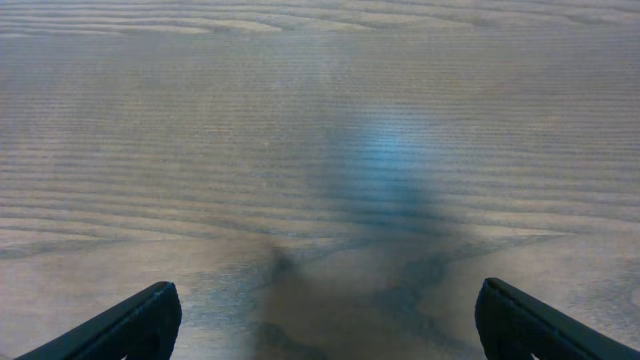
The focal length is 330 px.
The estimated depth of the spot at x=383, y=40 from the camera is 26.0 centimetres.
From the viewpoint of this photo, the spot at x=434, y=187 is 19.7 centimetres away.
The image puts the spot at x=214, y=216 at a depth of 19.1 centimetres.
